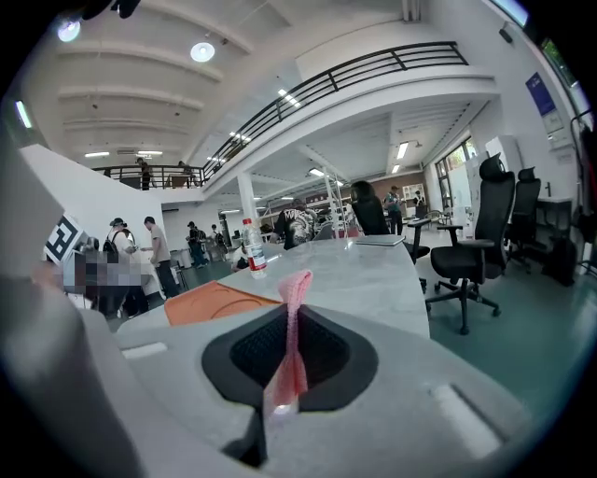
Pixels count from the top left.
the surface at [414, 172] to the surface at [228, 109] depth separation: 0.95 m
the surface at [366, 209] z-depth: 1.14 m
distance from the surface at [228, 109] to the surface at [423, 210]: 6.45 m
range to the surface at [199, 183]: 4.32 m
